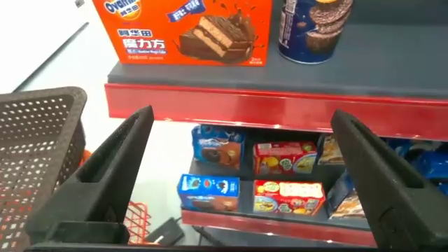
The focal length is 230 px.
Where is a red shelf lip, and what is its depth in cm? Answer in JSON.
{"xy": [281, 108], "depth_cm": 23.6}
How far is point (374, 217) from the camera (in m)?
0.090
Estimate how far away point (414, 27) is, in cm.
29.4
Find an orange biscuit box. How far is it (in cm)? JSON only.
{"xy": [186, 31], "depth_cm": 23.3}
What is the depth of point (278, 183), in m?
0.499
